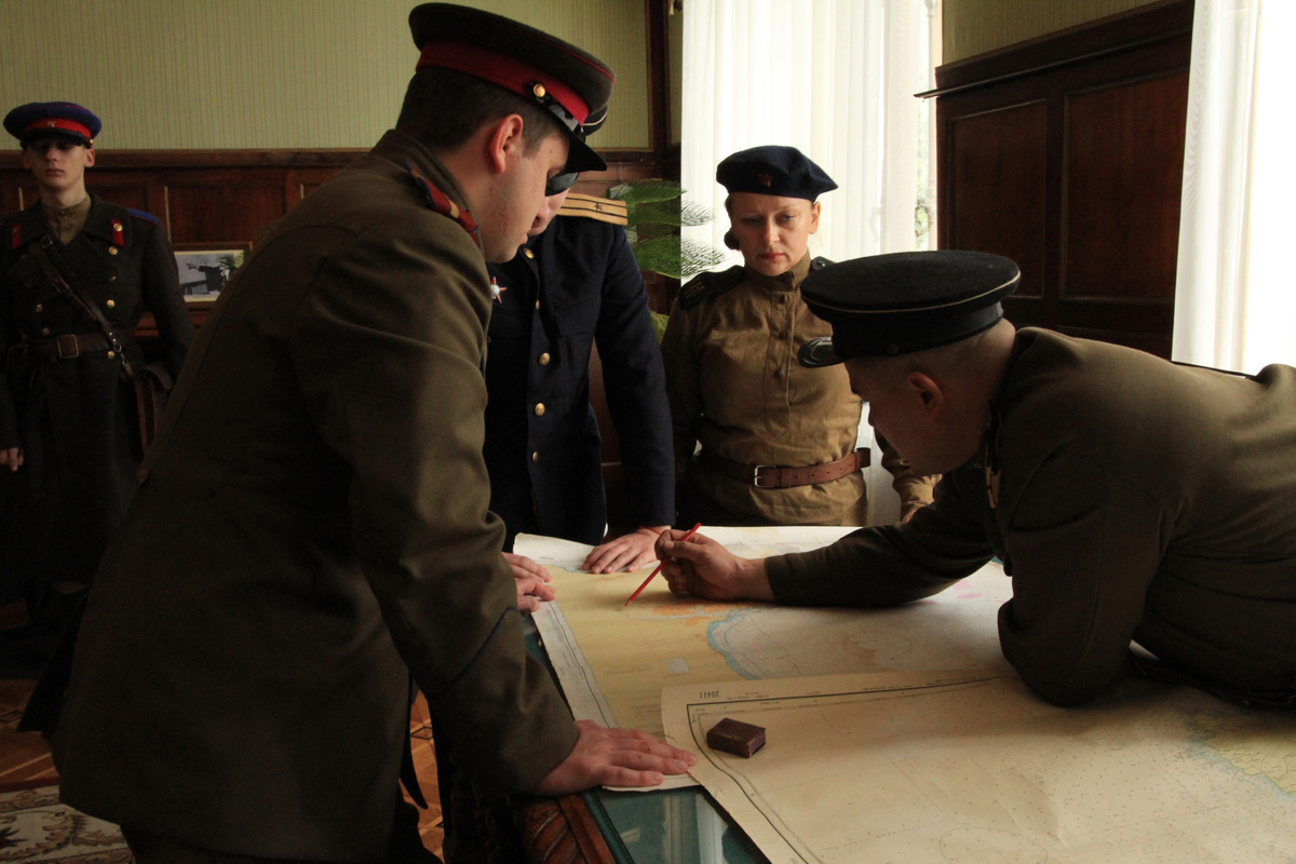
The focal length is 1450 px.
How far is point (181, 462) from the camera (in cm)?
143.7
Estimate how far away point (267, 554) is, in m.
1.417
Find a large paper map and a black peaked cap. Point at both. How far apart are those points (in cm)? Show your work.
Large paper map: at (740, 636), depth ≈ 175.8 cm
Black peaked cap: at (905, 302), depth ≈ 157.0 cm
Difference across the image ≈ 42.3 cm
Depth difference = 175.8 - 157.0 = 18.8 cm
Distance = sqrt(difference across the image^2 + depth difference^2) = sqrt(42.3^2 + 18.8^2) = 46.3 cm
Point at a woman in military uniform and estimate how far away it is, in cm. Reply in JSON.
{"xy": [760, 369], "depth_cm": 268.9}
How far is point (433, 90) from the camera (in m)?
1.561
